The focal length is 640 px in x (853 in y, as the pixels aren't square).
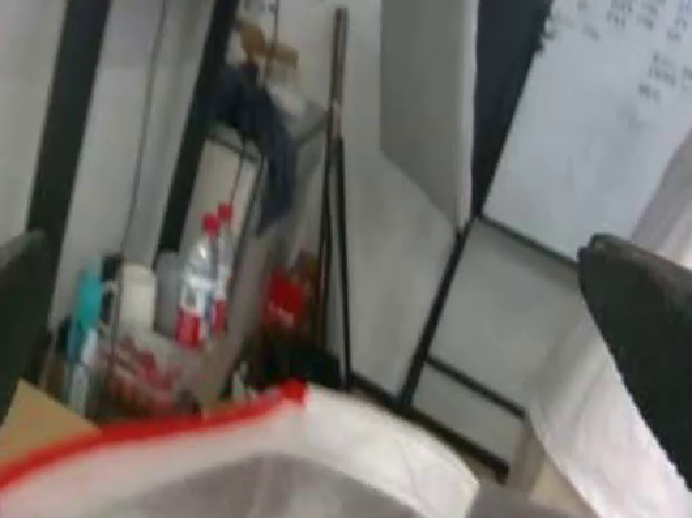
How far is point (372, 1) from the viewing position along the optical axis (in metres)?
2.673

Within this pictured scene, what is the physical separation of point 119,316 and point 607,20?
190.1 cm

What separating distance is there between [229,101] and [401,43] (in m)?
0.476

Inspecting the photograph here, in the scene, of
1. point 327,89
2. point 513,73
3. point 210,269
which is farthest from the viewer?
point 327,89

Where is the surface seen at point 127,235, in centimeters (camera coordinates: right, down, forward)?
(-41.4, -3.3, 115.8)

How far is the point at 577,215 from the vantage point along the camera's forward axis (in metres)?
2.489

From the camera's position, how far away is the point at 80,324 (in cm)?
94.6

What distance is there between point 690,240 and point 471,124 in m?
0.617

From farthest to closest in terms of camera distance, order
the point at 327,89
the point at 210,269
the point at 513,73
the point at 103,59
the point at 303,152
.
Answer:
the point at 327,89
the point at 303,152
the point at 513,73
the point at 210,269
the point at 103,59

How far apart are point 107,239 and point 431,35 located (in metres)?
0.863

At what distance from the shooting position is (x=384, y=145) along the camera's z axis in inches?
76.93

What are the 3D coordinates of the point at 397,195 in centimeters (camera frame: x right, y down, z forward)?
(21.7, -21.0, 285.0)

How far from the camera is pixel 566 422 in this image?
0.978 meters

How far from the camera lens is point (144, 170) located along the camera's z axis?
1.154 meters

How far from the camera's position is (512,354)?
2.978 metres

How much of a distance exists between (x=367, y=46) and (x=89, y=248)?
1888 mm

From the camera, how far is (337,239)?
2.761 metres

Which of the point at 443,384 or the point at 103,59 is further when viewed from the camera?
the point at 443,384

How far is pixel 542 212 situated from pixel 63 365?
6.502 feet

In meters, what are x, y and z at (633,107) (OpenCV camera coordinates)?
(0.983, -0.393, 2.334)

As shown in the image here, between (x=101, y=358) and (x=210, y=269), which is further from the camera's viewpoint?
(x=210, y=269)

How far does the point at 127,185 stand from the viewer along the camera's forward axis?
1.090 meters
